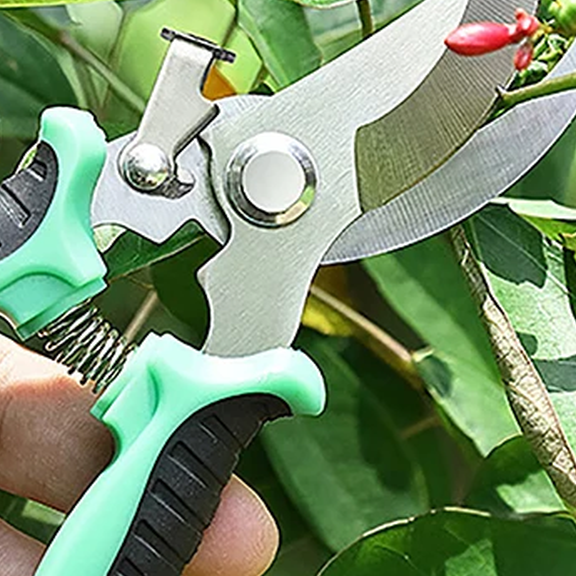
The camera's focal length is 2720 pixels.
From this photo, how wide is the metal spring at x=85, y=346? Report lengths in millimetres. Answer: That'd be about 10 mm.
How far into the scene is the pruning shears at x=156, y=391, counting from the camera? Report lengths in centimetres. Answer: Its depth is about 42.9 cm.
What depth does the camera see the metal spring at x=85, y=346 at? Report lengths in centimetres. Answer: 44.6 cm, roughly.
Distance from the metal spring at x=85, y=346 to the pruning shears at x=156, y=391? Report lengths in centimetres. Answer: Approximately 2.1 cm.
